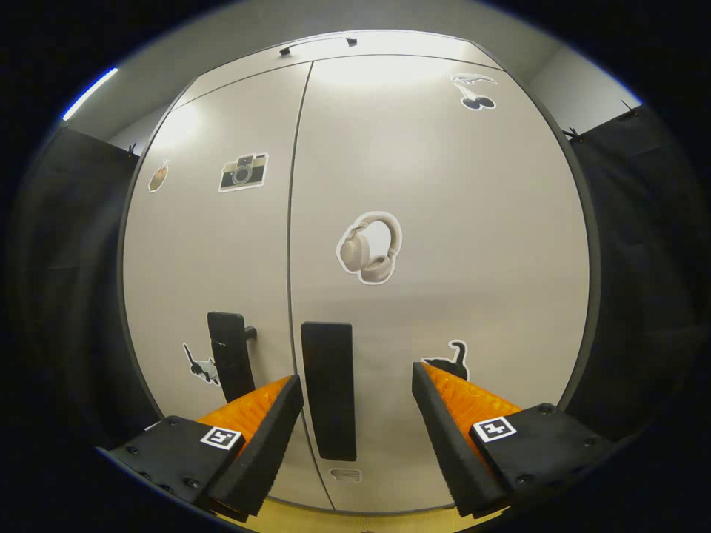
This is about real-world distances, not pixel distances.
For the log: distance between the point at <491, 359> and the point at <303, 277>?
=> Approximately 16.6 cm
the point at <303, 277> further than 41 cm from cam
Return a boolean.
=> False
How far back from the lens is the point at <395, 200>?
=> Approximately 16.9 cm
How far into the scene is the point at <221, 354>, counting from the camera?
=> Approximately 14.3 cm
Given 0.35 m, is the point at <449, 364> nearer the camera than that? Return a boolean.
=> True
